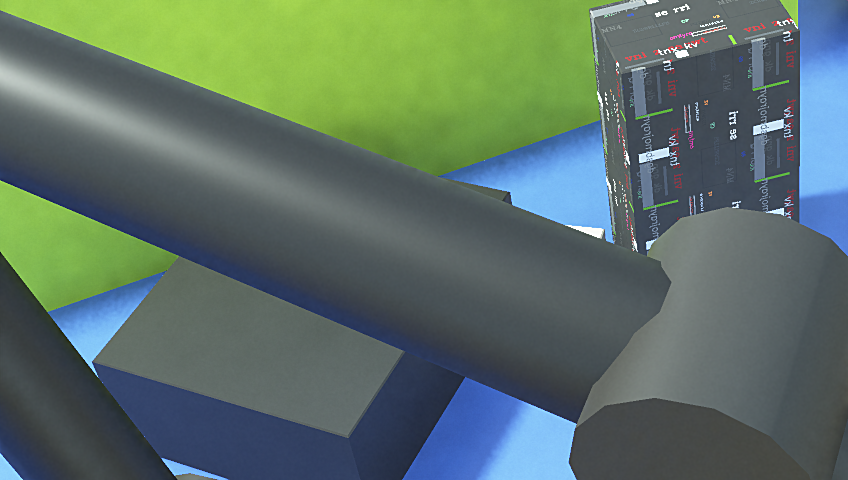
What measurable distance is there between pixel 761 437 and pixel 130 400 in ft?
1.731

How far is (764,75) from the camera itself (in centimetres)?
79.9

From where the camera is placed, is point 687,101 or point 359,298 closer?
point 359,298

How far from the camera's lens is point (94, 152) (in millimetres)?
445

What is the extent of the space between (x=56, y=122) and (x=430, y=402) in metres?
0.422

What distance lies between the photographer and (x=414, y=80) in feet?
3.129

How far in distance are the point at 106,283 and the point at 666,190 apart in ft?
1.153

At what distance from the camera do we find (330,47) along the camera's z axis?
3.017 ft

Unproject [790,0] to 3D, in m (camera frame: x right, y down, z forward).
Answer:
(0.234, -0.153, 1.014)

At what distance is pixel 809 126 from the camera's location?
985mm

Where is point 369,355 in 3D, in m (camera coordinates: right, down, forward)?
(-0.027, 0.058, 0.799)

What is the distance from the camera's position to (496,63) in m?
0.966

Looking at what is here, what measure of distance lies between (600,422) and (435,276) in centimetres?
5.9

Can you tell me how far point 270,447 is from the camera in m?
0.802

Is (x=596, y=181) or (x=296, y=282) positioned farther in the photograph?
(x=596, y=181)

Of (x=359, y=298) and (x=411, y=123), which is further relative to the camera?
(x=411, y=123)

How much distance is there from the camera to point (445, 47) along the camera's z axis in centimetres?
94.7
